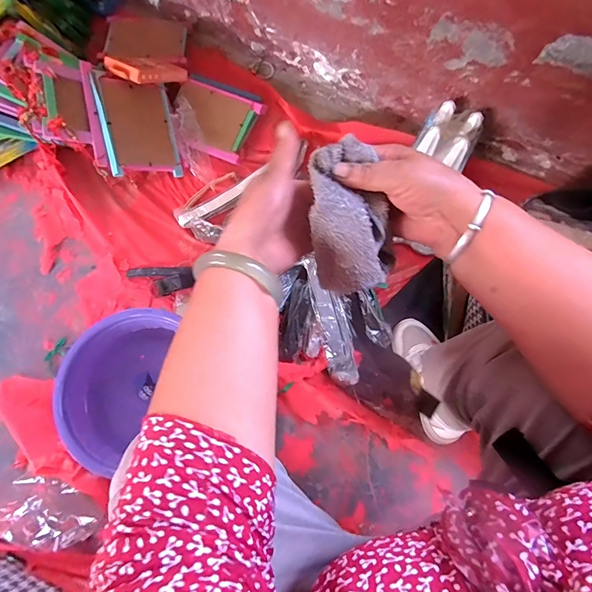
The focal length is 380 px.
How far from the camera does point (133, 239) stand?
2.862 feet

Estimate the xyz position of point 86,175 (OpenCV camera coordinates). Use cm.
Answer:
(-50.2, -28.8, 90.3)

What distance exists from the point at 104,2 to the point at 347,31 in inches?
28.56

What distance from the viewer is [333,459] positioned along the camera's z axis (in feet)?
2.445

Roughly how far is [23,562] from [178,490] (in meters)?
0.739

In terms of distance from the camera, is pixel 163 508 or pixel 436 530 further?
pixel 436 530

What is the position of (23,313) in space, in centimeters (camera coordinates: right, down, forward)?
(-59.6, 3.8, 82.6)

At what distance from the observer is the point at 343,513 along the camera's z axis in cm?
72.5

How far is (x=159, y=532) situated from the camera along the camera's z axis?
0.684 ft

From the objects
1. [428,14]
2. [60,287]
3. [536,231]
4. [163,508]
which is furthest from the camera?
[60,287]

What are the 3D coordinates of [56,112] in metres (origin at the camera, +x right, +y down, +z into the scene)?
(-0.488, -0.374, 0.771)

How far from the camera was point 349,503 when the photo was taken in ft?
2.395

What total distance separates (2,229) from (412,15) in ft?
3.244

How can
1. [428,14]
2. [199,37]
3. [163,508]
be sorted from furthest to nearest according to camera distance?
[199,37] → [428,14] → [163,508]

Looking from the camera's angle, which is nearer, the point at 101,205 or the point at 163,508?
the point at 163,508

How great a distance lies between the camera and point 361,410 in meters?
0.757

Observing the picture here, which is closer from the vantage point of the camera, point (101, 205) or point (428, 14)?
point (428, 14)

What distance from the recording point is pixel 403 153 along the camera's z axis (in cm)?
30.4

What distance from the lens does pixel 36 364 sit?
811mm

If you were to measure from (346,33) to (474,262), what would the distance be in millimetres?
751

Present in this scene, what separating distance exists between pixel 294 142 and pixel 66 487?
777 millimetres

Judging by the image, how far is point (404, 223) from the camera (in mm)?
328

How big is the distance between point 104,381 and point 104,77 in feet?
2.091
